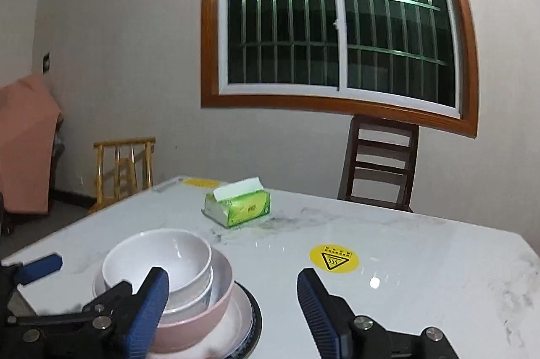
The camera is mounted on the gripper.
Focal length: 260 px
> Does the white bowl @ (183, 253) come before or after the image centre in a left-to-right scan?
Before
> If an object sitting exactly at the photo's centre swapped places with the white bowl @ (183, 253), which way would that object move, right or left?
Left
